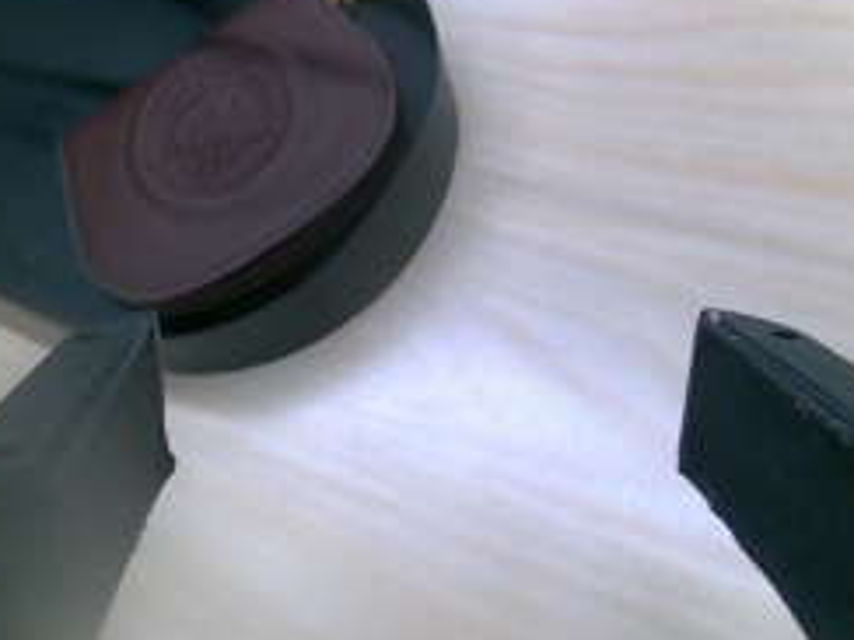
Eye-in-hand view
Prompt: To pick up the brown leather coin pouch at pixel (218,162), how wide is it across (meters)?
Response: 0.105m

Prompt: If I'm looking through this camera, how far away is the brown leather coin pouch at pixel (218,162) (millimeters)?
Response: 219mm

